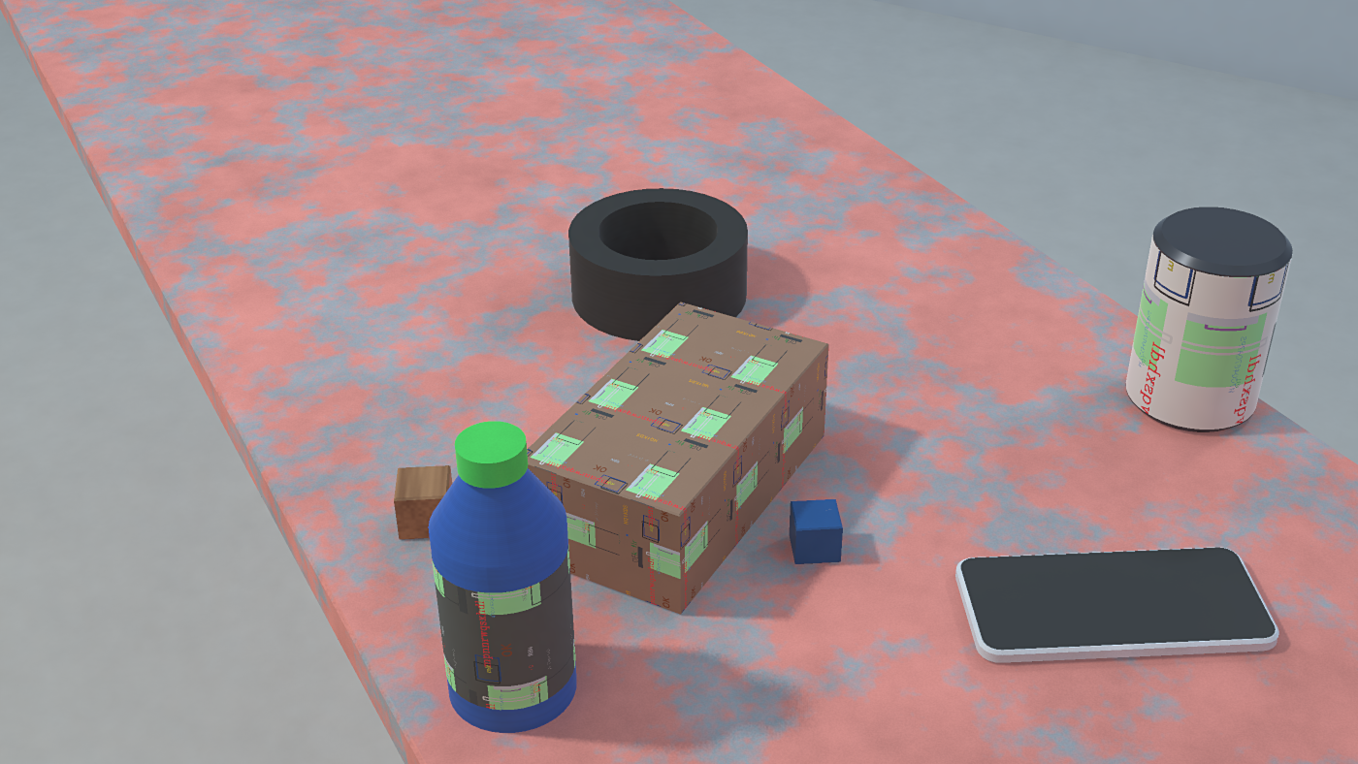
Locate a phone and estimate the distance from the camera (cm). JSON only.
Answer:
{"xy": [1114, 605], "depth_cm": 78.9}

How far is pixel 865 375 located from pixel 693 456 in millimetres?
205

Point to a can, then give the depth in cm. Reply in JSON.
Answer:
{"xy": [1207, 318], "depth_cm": 87.4}

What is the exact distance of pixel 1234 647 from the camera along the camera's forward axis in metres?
0.77

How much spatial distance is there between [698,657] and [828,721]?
0.07 meters

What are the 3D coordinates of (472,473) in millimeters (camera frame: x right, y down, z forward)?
(-86, 38, 670)

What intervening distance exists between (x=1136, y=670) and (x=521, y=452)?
1.035ft

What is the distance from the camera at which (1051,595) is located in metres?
0.80

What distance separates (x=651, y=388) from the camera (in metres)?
0.85

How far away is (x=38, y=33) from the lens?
142.4 centimetres

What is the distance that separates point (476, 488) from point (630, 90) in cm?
69.8

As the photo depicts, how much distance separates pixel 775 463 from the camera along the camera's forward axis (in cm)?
85.9

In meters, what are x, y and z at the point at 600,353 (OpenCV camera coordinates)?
(-0.048, -0.018, 0.993)

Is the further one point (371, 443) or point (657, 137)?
point (657, 137)

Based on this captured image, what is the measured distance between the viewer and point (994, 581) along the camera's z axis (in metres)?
0.80

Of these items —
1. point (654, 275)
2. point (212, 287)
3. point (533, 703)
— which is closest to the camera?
point (533, 703)

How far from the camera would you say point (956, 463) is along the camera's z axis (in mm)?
897

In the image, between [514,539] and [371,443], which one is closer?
[514,539]

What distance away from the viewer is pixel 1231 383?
2.942 ft
